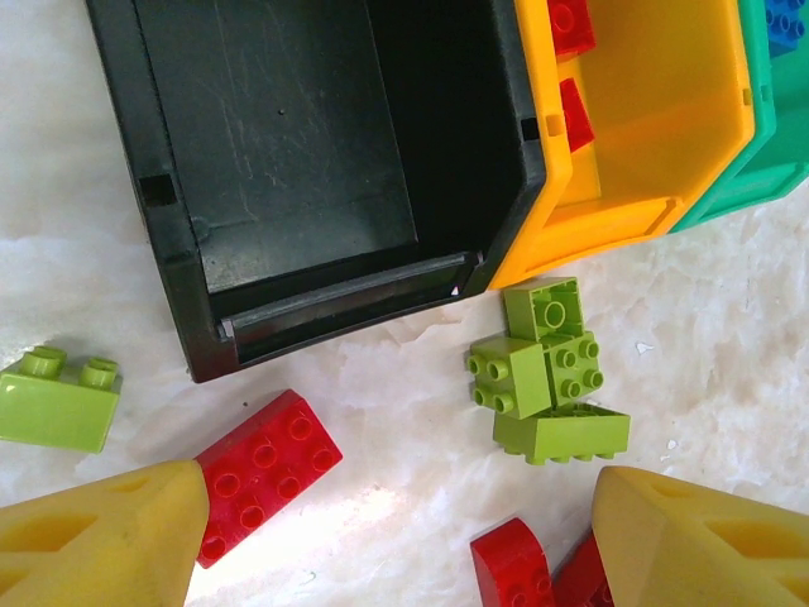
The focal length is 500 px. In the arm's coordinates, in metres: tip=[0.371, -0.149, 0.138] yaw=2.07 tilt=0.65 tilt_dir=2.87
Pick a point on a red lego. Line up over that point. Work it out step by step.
Red lego: at (279, 452)
Spot straight below the gripper: (257, 389)
Gap right in the image ≈ 0.006 m
Gap up in the image ≈ -0.021 m
Image right, in the arm's axes = (cos(yaw), sin(yaw)) = (cos(2.07), sin(2.07)) = (-0.479, 0.878)
Image up, in the arm's axes = (-sin(yaw), cos(yaw)) = (-0.878, -0.479)
Move = gap right × image right + gap up × image up = 0.006 × (-0.479, 0.878) + (-0.021) × (-0.878, -0.479) = (0.016, 0.015) m
Goal = tip + move = (0.371, -0.149) + (0.016, 0.015) = (0.387, -0.134) m
Distance to move = √(0.016² + 0.015²) = 0.022 m
Lined up before the move (within 0.02 m)? 0.022 ≥ 0.02, so no
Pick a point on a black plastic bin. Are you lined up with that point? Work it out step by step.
Black plastic bin: at (335, 154)
Spot straight below the gripper: (257, 389)
Gap right in the image ≈ 0.031 m
Gap up in the image ≈ 0.099 m
Image right, in the arm's axes = (cos(yaw), sin(yaw)) = (cos(2.07), sin(2.07)) = (-0.479, 0.878)
Image up, in the arm's axes = (-sin(yaw), cos(yaw)) = (-0.878, -0.479)
Move = gap right × image right + gap up × image up = 0.031 × (-0.479, 0.878) + 0.099 × (-0.878, -0.479) = (-0.102, -0.020) m
Goal = tip + move = (0.371, -0.149) + (-0.102, -0.020) = (0.269, -0.169) m
Distance to move = √((-0.102)² + (-0.020)²) = 0.104 m
Lined up (within 0.02 m)? 0.104 ≥ 0.02, so no
